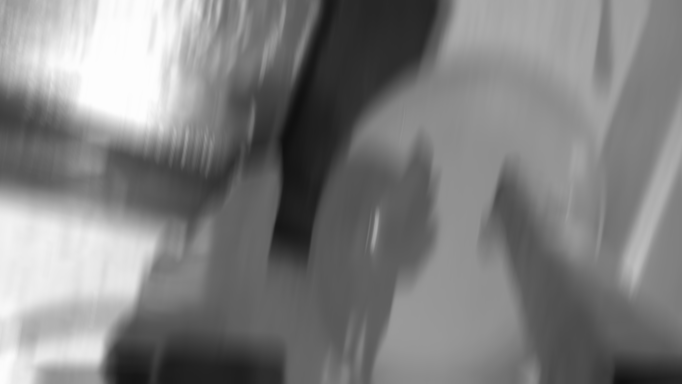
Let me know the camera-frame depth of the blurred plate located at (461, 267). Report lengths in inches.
8.9 in from the camera.
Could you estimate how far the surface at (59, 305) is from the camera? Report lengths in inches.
The surface at (59, 305) sits about 6.3 in away.
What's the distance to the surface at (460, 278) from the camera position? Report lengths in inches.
It's about 8.9 in away.
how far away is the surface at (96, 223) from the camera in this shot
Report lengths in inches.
That's 6.5 in.
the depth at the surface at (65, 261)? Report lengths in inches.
The surface at (65, 261) sits about 6.3 in away.
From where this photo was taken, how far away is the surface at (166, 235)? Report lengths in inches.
The depth is 6.8 in.
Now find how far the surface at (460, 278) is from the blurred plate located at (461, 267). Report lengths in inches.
About 0.3 in, straight-line.
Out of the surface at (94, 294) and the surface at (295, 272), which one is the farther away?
I think the surface at (295, 272).
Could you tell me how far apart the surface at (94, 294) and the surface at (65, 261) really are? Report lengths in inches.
About 0.7 in, straight-line.
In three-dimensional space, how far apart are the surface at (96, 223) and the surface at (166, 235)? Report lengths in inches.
It comes to 1.1 in.
